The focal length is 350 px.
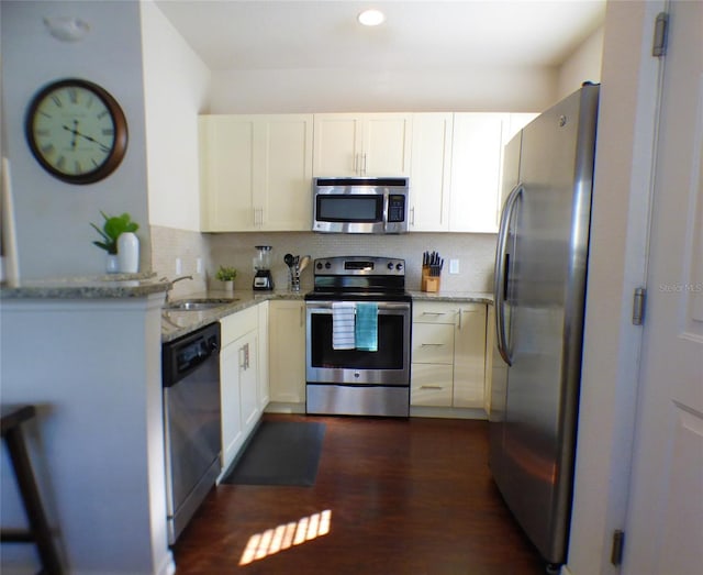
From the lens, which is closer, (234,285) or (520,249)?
(520,249)

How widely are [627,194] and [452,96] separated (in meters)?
2.40

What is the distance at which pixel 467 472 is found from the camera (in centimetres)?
203

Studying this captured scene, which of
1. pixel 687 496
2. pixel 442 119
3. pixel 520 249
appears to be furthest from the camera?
pixel 442 119

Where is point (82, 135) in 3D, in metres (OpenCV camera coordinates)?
(-1.58, -0.89, 2.06)

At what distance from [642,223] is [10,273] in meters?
2.05

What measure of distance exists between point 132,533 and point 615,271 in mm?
1844

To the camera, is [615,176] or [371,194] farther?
[371,194]

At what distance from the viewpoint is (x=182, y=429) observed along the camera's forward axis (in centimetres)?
142

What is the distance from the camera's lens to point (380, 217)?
281cm

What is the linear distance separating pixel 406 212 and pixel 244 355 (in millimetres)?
1634

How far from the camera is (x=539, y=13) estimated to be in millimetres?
2244

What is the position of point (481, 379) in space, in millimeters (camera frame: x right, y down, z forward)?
(991, 702, 2662)

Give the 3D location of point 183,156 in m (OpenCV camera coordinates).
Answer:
(-1.24, -0.97, 2.59)

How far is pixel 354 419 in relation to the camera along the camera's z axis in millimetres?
2686

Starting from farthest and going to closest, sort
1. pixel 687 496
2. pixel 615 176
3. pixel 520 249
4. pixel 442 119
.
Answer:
pixel 442 119 → pixel 520 249 → pixel 615 176 → pixel 687 496

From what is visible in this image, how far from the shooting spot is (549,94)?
297cm

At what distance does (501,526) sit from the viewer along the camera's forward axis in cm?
162

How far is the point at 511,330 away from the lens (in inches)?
63.6

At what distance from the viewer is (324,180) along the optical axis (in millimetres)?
2812

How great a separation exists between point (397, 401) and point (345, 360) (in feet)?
1.67

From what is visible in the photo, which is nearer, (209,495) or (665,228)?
(665,228)

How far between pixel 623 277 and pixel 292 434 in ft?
6.98
